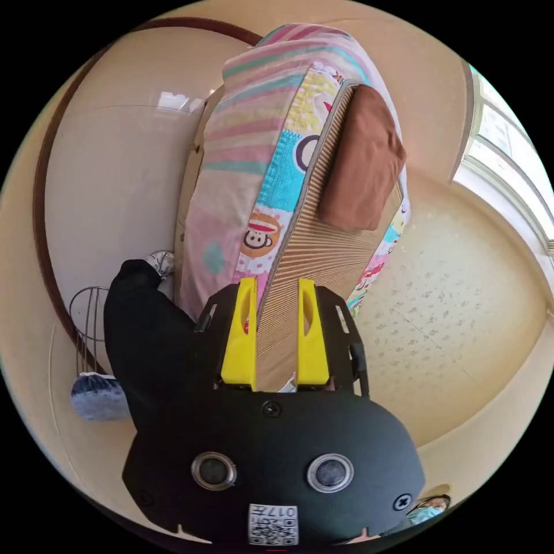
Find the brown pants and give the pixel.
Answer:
(362, 159)

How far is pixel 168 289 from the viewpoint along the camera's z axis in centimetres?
81.6

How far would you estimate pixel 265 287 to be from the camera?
1.184 ft

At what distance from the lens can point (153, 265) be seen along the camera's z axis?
2.201 ft
